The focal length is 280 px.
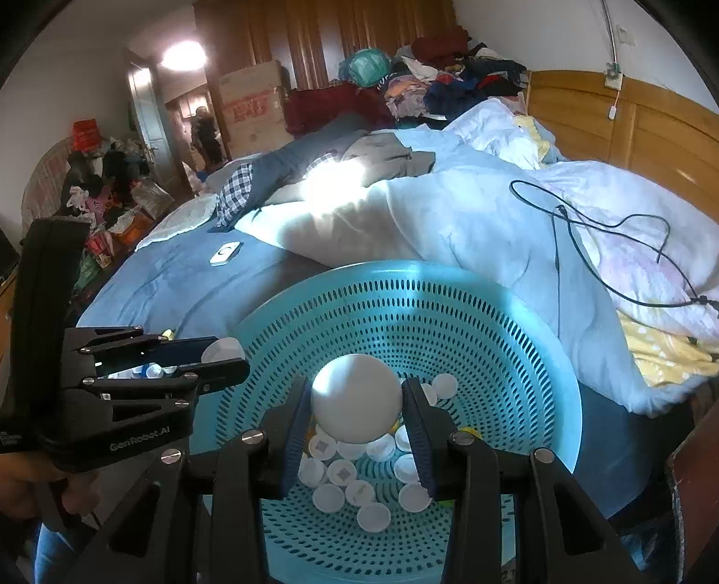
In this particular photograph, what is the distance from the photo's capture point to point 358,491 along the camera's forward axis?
0.22 m

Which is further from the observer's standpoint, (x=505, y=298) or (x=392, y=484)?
(x=505, y=298)

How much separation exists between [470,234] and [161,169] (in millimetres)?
2520

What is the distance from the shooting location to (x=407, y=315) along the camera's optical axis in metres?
0.36

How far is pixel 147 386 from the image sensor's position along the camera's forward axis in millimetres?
105

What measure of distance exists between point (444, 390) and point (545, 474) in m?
0.27

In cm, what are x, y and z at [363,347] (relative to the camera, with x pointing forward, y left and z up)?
(36.8, -0.5, -7.3)

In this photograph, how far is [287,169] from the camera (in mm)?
826

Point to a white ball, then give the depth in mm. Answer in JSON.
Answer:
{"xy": [356, 398], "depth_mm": 102}

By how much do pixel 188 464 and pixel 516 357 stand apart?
29.3 centimetres

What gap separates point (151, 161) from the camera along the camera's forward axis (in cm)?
159.7

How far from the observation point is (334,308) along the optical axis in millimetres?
358

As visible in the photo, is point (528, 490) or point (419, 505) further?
point (419, 505)

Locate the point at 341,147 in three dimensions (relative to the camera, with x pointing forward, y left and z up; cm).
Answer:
(86.1, 5.8, 49.3)

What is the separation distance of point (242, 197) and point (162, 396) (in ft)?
2.58

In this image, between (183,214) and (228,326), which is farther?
(183,214)

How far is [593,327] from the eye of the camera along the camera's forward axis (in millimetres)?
257

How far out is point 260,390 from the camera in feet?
0.96
